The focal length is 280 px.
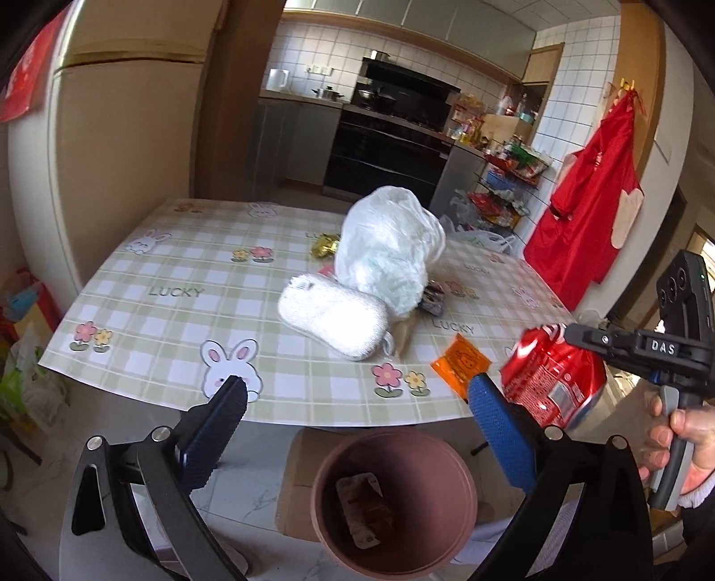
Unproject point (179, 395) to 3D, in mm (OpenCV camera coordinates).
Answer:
(-196, 110, 248)

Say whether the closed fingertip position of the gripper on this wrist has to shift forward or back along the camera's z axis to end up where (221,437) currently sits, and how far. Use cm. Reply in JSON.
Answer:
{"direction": "back", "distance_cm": 5.0}

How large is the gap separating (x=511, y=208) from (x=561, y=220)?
664 mm

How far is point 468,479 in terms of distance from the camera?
1.164 feet

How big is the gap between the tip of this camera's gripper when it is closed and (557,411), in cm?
19.7

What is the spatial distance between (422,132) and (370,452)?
7.030 feet

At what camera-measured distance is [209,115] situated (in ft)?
2.039

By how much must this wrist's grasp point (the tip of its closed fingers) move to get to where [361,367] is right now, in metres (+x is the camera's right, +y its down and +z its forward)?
(0.008, 0.058, 0.225)

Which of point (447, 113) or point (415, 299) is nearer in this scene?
point (415, 299)

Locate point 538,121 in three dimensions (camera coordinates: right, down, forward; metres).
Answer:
(1.351, -1.299, 1.381)

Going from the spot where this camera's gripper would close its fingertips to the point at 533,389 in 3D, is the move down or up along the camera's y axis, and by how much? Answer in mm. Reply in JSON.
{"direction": "down", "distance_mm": 50}

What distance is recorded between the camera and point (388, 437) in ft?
1.357

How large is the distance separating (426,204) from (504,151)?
2.890 feet

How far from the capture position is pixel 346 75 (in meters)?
1.975

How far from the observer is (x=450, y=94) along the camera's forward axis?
1.943 m

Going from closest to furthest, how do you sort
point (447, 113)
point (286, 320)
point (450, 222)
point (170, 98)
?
1. point (286, 320)
2. point (170, 98)
3. point (450, 222)
4. point (447, 113)

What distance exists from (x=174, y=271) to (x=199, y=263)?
5.1 centimetres

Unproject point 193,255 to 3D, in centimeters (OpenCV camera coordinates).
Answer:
(-29.5, -7.6, 43.5)

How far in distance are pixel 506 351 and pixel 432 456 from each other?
23.9cm

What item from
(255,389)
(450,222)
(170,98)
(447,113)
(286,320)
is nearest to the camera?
(255,389)

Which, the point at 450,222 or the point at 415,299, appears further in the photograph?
the point at 450,222

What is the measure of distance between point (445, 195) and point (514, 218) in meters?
0.683

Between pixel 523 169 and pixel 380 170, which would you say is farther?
pixel 380 170

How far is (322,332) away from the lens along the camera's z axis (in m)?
0.359

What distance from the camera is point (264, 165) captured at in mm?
1498

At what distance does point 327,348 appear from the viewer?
0.365 m

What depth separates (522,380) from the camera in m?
0.213
